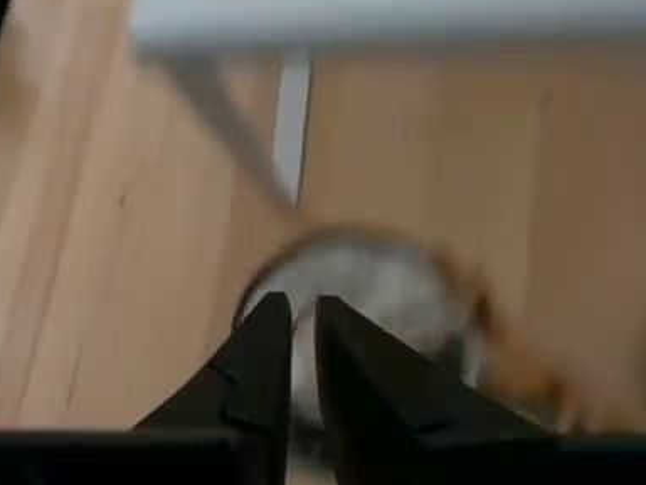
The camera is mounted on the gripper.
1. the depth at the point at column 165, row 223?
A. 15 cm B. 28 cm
B
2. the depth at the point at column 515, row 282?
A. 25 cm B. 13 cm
A
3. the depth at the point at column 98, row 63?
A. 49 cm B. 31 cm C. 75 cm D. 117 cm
B
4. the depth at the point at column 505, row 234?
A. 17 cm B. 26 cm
B
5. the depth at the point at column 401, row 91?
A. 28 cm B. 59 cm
A
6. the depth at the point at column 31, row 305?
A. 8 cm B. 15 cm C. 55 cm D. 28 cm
D
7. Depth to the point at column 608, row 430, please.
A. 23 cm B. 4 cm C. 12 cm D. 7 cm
A
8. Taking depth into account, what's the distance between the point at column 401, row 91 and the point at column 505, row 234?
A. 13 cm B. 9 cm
B
